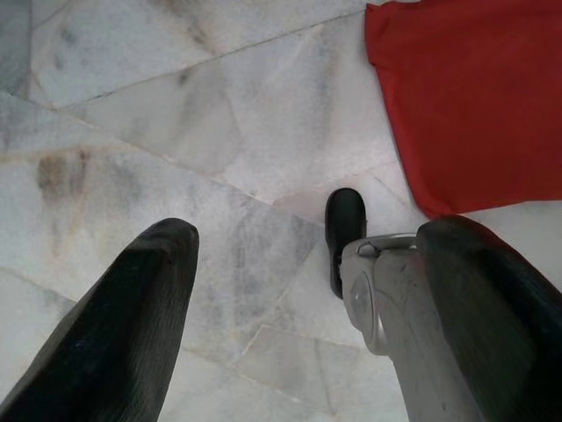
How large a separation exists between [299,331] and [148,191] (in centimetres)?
37.2

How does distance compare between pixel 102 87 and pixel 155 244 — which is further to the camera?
pixel 102 87

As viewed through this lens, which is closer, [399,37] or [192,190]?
[399,37]

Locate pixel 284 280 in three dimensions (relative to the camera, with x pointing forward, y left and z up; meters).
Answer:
(0.634, -0.007, -0.124)

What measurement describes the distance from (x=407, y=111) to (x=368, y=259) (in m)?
0.366

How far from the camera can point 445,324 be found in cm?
8.6

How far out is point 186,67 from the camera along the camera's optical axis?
2.062 ft

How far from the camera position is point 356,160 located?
619 mm

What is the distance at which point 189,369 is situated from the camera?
2.146 feet

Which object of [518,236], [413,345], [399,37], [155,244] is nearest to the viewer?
[155,244]

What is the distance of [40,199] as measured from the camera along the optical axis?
660 mm

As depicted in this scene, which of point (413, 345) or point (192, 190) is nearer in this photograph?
point (413, 345)

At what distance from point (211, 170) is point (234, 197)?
63mm

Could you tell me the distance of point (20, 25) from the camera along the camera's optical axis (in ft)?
2.130

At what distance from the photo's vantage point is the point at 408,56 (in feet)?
1.715

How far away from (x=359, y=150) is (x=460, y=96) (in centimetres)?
18.2

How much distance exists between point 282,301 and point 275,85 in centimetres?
38.2

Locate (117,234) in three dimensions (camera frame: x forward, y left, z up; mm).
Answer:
(652, 302, -42)

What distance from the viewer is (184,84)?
630 mm

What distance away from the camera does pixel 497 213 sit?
610mm

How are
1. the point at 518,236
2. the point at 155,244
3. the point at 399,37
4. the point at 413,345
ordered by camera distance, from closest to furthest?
1. the point at 155,244
2. the point at 413,345
3. the point at 399,37
4. the point at 518,236

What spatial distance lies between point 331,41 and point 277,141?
0.649 feet

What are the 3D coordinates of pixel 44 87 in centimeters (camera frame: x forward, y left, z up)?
(65.4, 43.9, 23.0)
